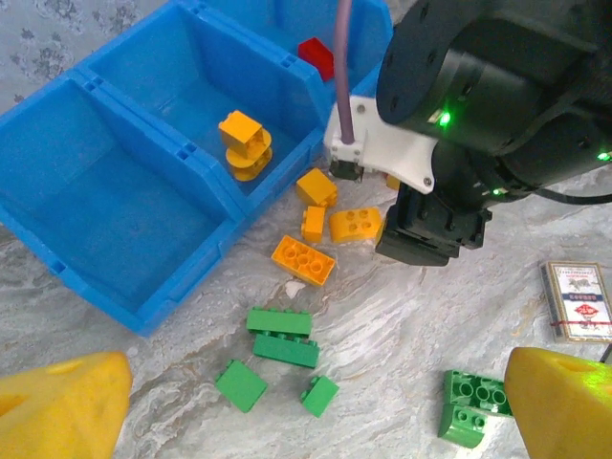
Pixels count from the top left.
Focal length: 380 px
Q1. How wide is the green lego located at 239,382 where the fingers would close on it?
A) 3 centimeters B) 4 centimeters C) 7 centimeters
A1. B) 4 centimeters

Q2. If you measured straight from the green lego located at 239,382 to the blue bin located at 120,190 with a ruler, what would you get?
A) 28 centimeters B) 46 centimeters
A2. A) 28 centimeters

